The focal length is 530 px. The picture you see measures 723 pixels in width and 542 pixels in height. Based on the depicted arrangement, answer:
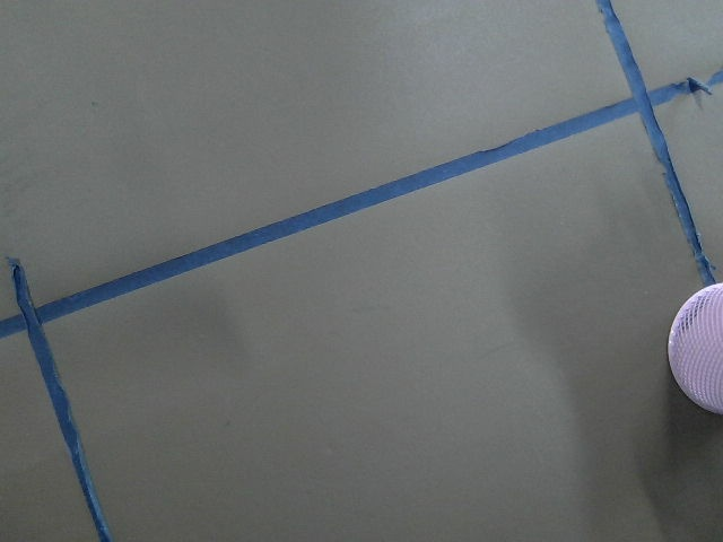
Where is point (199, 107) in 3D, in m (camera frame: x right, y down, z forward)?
(-0.100, -0.103, 0.324)

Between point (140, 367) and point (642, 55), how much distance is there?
1.214ft

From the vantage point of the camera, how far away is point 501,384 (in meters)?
0.324

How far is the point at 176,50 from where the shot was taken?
0.324m

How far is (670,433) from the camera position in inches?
12.88

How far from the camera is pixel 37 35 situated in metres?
0.321

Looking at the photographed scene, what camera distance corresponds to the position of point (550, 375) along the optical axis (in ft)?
1.068

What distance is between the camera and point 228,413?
318 mm

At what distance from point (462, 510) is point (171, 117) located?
29.9 centimetres

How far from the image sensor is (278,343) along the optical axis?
1.051 feet

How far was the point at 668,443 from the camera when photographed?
1.072 feet

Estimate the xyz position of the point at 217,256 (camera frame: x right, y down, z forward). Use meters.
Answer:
(-0.088, -0.011, 0.321)

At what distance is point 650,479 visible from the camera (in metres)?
0.325

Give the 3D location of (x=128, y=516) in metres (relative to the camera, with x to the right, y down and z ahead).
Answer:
(-0.140, 0.145, 0.313)

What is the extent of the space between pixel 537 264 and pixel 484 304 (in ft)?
0.137

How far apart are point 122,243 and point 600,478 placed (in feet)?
1.072

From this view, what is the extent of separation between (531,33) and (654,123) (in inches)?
3.83

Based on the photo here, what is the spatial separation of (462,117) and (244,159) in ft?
0.454
